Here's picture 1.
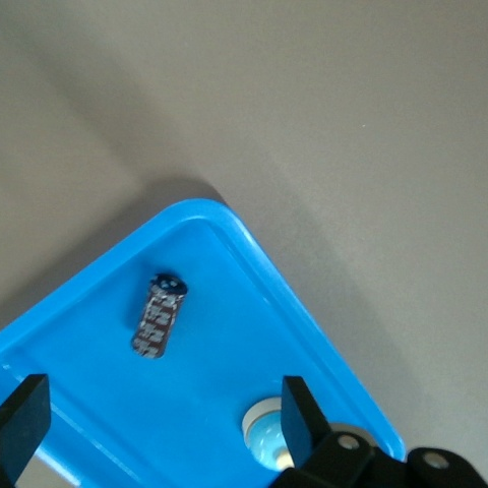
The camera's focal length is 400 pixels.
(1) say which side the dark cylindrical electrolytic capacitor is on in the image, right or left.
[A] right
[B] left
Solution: [B] left
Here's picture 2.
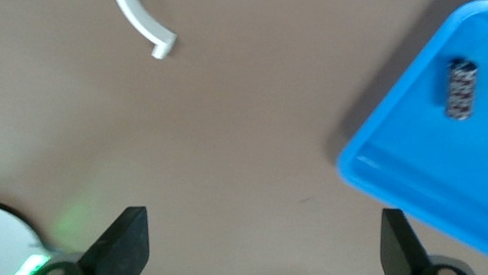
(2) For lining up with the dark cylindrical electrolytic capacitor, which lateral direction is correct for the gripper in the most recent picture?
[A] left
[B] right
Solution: [B] right
